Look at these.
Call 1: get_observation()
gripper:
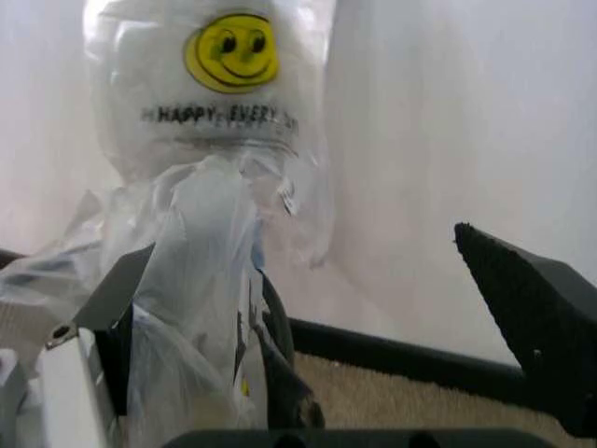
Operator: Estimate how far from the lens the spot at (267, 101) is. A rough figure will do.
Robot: about 38 cm
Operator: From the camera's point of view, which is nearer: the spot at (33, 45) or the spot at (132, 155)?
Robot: the spot at (132, 155)
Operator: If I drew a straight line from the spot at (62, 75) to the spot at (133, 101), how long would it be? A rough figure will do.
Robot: about 23 cm
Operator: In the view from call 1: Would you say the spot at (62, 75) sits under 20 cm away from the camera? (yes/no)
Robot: no
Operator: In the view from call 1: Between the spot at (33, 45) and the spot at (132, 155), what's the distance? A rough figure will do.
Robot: about 28 cm
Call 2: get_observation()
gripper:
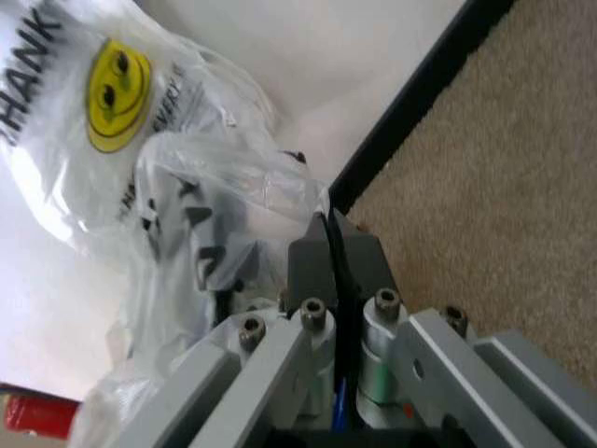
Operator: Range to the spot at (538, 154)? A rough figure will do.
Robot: about 30 cm
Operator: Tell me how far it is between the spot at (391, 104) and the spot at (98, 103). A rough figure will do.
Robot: about 39 cm
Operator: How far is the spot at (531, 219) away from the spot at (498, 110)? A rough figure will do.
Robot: about 11 cm
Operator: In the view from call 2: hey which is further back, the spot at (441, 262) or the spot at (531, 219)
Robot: the spot at (441, 262)
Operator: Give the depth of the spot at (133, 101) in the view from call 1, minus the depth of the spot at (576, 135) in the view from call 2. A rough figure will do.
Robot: 8 cm
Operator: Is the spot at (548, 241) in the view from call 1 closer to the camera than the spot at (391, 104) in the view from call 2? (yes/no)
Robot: yes
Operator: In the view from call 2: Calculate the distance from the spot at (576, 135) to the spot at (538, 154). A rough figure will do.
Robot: about 3 cm
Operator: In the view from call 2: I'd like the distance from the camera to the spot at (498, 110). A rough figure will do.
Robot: about 35 cm
